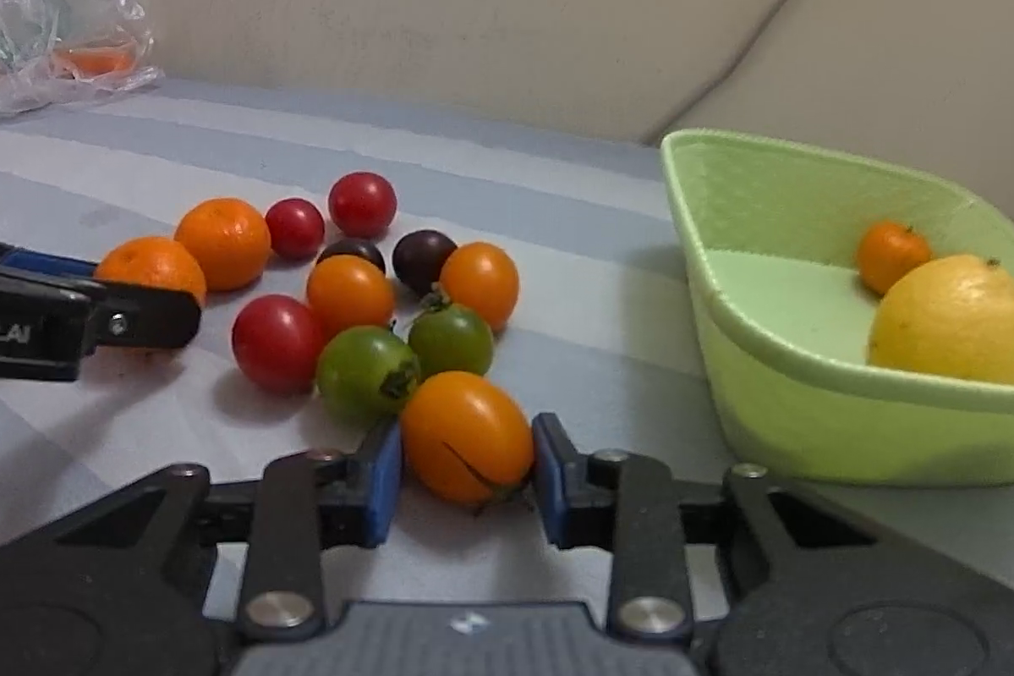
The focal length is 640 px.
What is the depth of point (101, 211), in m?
0.291
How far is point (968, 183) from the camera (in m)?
0.347
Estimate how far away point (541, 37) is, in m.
0.422
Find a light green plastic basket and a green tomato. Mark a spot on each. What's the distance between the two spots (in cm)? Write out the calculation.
Light green plastic basket: pixel (773, 219), depth ≈ 26.7 cm
Green tomato: pixel (369, 368), depth ≈ 16.6 cm
Offset across the image ≈ 17.4 cm
Depth offset = 26.7 - 16.6 = 10.1 cm
Total distance = √(offset across the image² + depth offset²) = √(17.4² + 10.1²) = 20.1 cm
